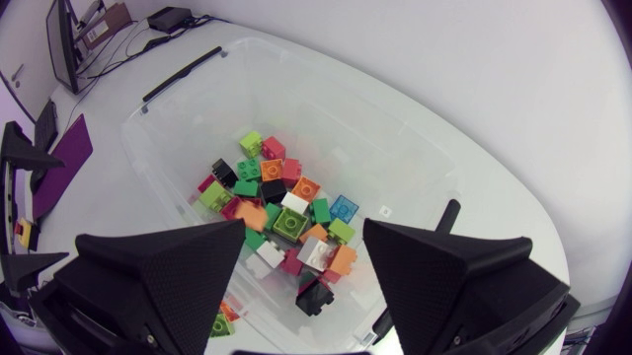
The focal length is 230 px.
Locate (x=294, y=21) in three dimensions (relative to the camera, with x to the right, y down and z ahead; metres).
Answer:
(-0.032, -0.372, 0.490)

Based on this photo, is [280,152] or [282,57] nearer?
[282,57]

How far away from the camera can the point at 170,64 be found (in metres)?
0.500

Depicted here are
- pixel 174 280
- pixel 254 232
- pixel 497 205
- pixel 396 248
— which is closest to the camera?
pixel 174 280

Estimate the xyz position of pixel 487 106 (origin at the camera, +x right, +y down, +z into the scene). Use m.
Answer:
(0.360, -0.121, 0.331)

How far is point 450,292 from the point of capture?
0.157ft

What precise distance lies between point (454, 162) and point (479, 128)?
1.139 ft

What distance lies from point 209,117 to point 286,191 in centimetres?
13.9

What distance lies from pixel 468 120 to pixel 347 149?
13.73 inches

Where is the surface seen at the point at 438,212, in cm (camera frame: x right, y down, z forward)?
(9.6, 3.4, 14.2)

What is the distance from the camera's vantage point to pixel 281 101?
0.262 metres

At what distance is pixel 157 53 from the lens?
1.774 ft

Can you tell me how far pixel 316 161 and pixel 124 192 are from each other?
0.357 metres

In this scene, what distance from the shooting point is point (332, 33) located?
456 mm

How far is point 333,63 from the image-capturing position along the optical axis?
19.20 inches

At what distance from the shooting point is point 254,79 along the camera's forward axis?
26.6 cm

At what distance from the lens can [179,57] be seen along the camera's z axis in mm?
515

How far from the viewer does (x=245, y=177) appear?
1.010 feet

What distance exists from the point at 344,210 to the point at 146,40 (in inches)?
36.27

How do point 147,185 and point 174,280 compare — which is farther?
point 147,185

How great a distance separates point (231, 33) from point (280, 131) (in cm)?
48.6

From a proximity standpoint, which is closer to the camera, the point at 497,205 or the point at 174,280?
the point at 174,280

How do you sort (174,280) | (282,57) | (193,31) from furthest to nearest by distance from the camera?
(193,31), (282,57), (174,280)
